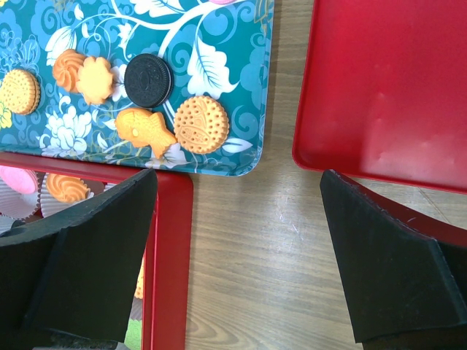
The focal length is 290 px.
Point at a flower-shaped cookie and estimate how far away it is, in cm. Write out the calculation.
Position in the image: (95, 82)
Opposite edges: (94, 57), (94, 103)
Span in the image = 103 - 57 = 46 px
Real span ≈ 4.2 cm
Distance = focal length * real span / span in the image = 290 * 4.2 / 46 = 26.5 cm
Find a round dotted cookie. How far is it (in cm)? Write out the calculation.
Position in the image: (20, 91)
Opposite edges: (20, 69), (20, 114)
Span in the image = 114 - 69 = 45 px
Real span ≈ 4.6 cm
Distance = focal length * real span / span in the image = 290 * 4.6 / 45 = 29.6 cm
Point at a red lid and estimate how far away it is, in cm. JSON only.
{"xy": [383, 107], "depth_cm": 20.2}
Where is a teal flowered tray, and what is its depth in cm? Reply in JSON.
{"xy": [214, 44], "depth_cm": 23.4}
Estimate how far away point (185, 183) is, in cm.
24.8
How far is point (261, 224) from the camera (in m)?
0.241
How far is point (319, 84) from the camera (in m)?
0.214
